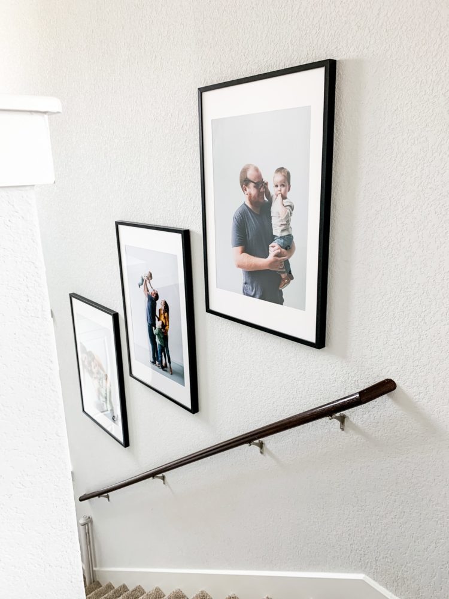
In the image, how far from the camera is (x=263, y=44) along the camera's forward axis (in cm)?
155

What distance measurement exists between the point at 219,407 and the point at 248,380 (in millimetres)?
268

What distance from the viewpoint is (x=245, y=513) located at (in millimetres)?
2100

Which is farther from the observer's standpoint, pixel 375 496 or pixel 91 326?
pixel 91 326

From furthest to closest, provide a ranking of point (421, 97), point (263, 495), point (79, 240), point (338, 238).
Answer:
1. point (79, 240)
2. point (263, 495)
3. point (338, 238)
4. point (421, 97)

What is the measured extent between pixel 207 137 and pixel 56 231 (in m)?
1.66

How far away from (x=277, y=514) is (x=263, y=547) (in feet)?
0.71

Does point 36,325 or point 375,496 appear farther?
point 375,496

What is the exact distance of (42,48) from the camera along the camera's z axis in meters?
2.76

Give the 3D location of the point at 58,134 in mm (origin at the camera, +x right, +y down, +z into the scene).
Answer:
(-947, -940, 2814)

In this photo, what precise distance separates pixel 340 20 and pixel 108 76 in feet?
4.38

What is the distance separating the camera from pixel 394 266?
1348 millimetres

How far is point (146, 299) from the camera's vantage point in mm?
2381

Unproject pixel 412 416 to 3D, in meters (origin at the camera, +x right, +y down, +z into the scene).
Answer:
(0.53, 0.33, 1.38)

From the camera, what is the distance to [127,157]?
2.31 meters

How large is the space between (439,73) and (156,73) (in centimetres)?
123

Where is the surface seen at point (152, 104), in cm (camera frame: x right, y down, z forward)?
(-30, -82, 208)

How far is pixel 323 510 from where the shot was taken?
5.70ft

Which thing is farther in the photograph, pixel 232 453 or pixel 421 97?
pixel 232 453

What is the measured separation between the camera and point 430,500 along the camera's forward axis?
139cm

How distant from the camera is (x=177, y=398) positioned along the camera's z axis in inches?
92.0

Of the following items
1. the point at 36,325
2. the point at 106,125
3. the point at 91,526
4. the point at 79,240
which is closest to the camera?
the point at 36,325

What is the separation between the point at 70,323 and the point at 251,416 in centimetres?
177
